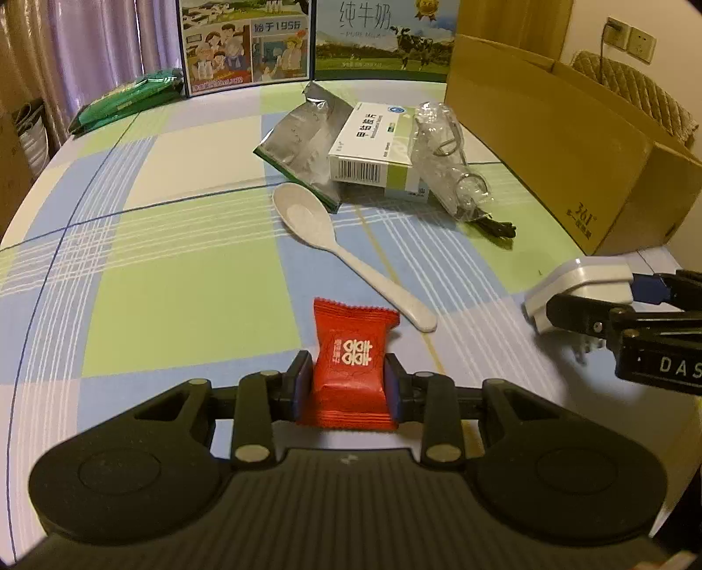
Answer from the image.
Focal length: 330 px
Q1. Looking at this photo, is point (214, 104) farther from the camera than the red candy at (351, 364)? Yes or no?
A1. yes

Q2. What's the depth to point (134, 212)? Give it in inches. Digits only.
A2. 9.9

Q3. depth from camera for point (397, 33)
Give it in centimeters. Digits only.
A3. 45.6

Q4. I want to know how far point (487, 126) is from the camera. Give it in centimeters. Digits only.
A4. 35.3

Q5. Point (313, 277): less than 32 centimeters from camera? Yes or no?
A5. yes

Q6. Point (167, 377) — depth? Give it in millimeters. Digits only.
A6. 159

